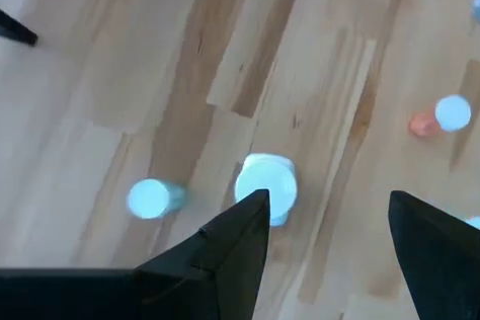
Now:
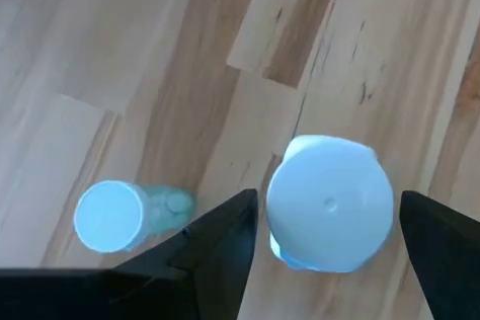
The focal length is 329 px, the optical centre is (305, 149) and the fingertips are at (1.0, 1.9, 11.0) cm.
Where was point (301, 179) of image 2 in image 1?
[251, 183]
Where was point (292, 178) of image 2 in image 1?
[246, 182]
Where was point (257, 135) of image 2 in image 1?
[226, 149]
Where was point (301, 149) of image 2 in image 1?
[251, 164]
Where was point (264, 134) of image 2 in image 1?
[231, 149]
